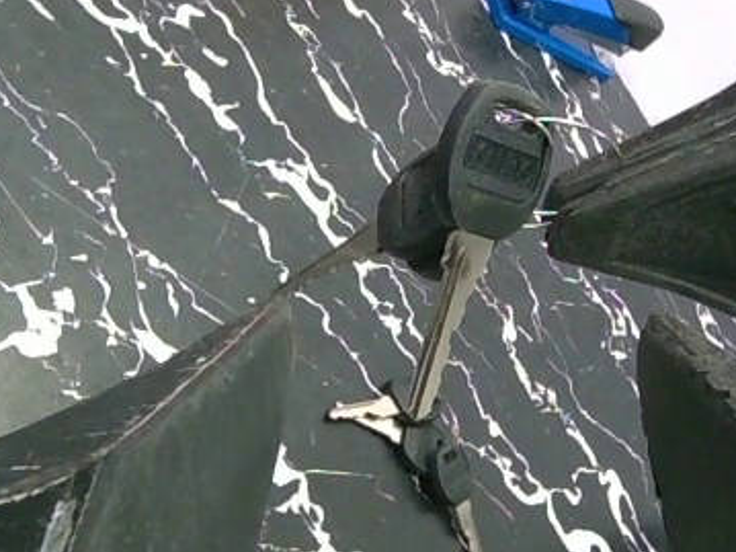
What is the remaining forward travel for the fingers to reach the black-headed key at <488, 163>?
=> 1.9 cm
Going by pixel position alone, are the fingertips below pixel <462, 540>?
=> no
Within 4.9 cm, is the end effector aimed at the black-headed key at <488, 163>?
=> yes
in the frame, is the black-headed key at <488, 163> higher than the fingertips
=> yes
